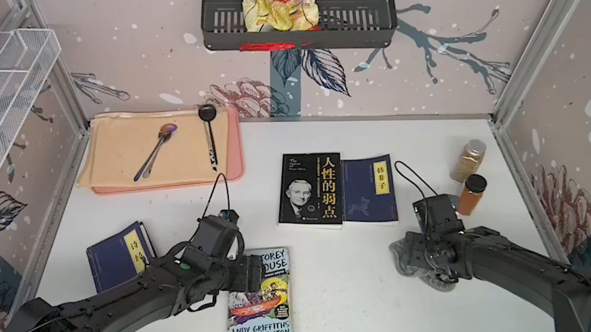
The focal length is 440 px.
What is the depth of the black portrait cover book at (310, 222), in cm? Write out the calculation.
Endpoints: (279, 222), (341, 223)
Actual span ≈ 14.3 cm
Apparent span = √((341 - 279)² + (223 - 222)²) = 62 px
Distance from the camera = focal length × actual span / apparent span = 440 × 14.3 / 62 = 101.5 cm
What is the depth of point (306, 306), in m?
0.897
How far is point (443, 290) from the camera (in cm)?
91.2
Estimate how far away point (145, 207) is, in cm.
106.5
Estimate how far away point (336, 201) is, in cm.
103.8
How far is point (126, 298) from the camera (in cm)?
54.0
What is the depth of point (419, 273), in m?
0.899
